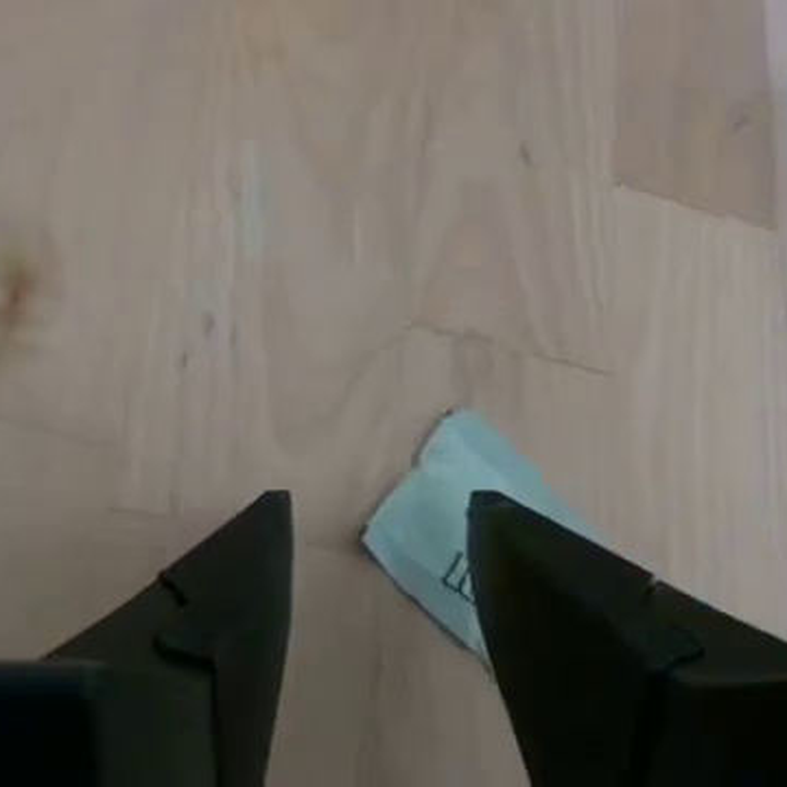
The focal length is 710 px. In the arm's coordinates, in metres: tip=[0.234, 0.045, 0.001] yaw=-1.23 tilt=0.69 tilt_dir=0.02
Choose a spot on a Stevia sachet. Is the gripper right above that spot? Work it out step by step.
Stevia sachet: at (449, 545)
Going straight down, the gripper lands at: (354, 526)
Gap right in the image: about 0.017 m
Gap up in the image: about -0.002 m
Image right, in the arm's axes = (cos(yaw), sin(yaw)) = (cos(-1.23), sin(-1.23)) = (0.334, -0.942)
Image up, in the arm's axes = (-sin(yaw), cos(yaw)) = (0.942, 0.334)
Move = gap right * image right + gap up * image up = 0.017 * (0.334, -0.942) + (-0.002) * (0.942, 0.334) = (0.004, -0.017) m
Goal = tip + move = (0.234, 0.045) + (0.004, -0.017) = (0.238, 0.028) m
Distance to move = sqrt(0.004^2 + (-0.017)^2) = 0.017 m
Lined up (within 0.02 m)? 0.017 < 0.02, so yes
